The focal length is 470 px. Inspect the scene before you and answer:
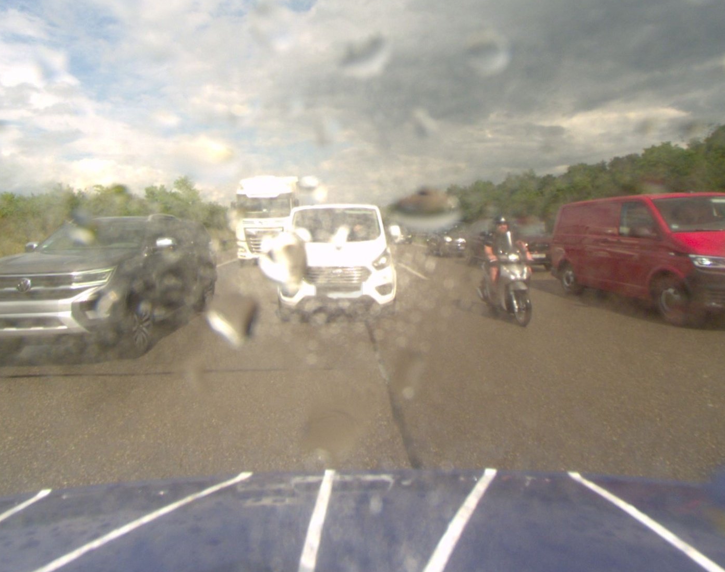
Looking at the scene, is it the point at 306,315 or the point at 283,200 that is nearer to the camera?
the point at 306,315

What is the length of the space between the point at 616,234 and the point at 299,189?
16765 millimetres

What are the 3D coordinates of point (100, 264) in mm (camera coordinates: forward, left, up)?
(5677, 3260, 263)

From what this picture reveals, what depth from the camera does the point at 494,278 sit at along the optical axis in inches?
313

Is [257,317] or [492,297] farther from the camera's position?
[257,317]

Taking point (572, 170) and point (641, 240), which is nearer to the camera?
point (641, 240)

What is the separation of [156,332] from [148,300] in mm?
643

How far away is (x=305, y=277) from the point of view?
725 centimetres

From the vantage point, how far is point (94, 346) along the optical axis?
16.7 ft

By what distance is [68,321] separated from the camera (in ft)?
16.0

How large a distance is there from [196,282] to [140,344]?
8.82 ft

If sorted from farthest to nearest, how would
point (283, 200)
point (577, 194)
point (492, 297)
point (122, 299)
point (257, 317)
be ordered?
point (577, 194) → point (283, 200) → point (257, 317) → point (492, 297) → point (122, 299)

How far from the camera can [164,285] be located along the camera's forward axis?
676cm

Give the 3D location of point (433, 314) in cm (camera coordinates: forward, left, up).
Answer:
(891, -125, -49)

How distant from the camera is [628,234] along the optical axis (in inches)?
318

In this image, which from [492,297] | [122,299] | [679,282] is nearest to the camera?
[122,299]

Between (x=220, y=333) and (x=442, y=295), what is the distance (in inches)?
210

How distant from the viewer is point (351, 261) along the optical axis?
7.39 metres

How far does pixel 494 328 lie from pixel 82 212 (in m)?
32.5

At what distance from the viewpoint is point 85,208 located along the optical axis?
32.4 meters

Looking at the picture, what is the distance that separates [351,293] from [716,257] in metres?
4.95

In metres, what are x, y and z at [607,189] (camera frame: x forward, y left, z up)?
(67.57, -33.83, 13.65)

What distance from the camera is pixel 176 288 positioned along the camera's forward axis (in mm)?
7045
